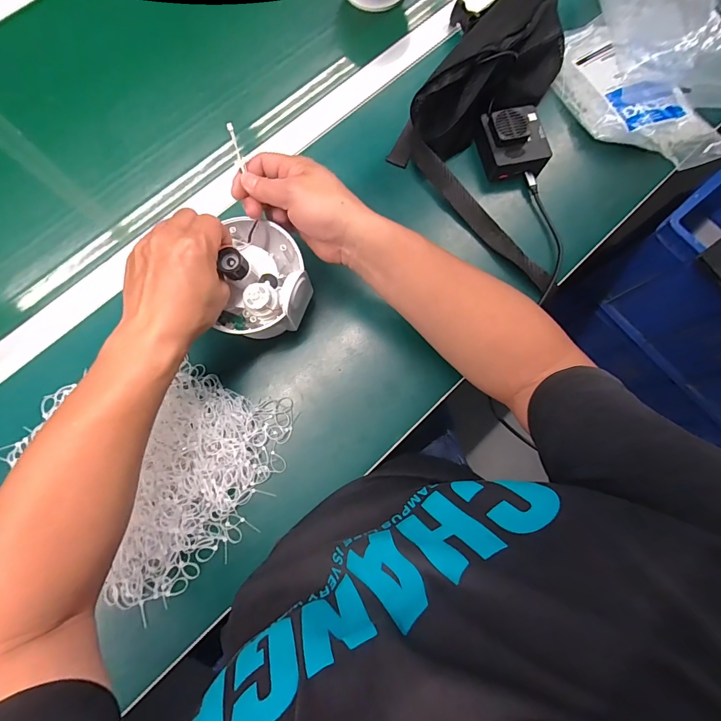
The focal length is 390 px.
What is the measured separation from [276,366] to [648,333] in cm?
83.5

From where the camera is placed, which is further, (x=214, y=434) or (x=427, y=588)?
(x=214, y=434)

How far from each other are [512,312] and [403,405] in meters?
0.158

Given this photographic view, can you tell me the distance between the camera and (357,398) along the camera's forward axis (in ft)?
1.434

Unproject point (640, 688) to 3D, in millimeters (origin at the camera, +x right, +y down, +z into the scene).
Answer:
(106, 123, 153)

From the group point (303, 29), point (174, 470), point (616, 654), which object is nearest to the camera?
point (616, 654)

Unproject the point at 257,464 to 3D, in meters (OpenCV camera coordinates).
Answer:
(-0.109, 0.108, 0.414)

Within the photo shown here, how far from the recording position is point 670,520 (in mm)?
194

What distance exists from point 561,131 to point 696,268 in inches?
14.06

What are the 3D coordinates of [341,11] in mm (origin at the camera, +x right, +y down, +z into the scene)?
(-28, -507, 539)

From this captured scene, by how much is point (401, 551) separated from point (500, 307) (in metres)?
0.215

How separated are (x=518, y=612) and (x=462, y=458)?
0.386 metres

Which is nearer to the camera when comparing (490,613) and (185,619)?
(490,613)

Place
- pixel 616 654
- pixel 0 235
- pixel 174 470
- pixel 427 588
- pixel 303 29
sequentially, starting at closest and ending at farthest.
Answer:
pixel 616 654
pixel 427 588
pixel 174 470
pixel 303 29
pixel 0 235

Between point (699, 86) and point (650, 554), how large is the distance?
582 mm

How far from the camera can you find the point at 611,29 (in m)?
0.492

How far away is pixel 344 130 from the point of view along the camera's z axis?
0.496 m

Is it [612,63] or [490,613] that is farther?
[612,63]

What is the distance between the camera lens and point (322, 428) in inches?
16.88

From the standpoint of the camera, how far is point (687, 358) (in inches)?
31.31

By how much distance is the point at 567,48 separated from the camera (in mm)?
498

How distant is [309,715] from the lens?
197mm

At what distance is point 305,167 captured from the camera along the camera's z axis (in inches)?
13.32
